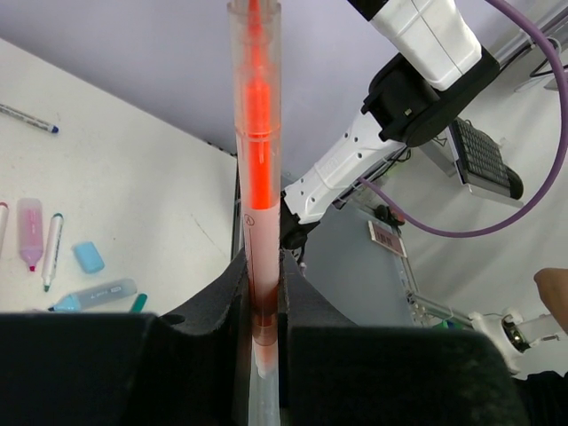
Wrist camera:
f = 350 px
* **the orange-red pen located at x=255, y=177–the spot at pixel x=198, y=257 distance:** 52 centimetres
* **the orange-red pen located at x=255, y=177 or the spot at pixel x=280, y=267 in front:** The orange-red pen located at x=255, y=177
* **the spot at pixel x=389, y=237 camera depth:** 104 centimetres
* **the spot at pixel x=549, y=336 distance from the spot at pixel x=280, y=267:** 108 centimetres
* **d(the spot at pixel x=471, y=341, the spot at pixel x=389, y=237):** 105 centimetres
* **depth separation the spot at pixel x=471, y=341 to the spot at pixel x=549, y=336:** 86 centimetres
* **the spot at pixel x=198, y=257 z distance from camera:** 58 centimetres
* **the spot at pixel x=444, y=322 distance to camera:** 92 centimetres
